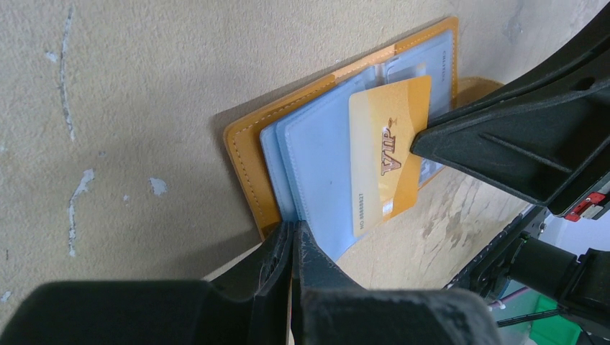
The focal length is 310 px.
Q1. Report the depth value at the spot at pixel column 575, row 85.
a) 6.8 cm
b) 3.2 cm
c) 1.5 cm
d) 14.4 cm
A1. d)

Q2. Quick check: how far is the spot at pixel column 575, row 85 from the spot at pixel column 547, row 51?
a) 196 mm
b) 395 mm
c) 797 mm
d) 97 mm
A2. a)

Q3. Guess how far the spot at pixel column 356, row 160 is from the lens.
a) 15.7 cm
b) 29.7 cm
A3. a)

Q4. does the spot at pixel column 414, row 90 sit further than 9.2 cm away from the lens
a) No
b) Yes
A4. b)

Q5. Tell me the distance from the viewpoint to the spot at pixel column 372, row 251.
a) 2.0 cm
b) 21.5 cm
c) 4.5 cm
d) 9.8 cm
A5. b)

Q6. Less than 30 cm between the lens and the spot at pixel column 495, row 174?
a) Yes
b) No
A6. a)

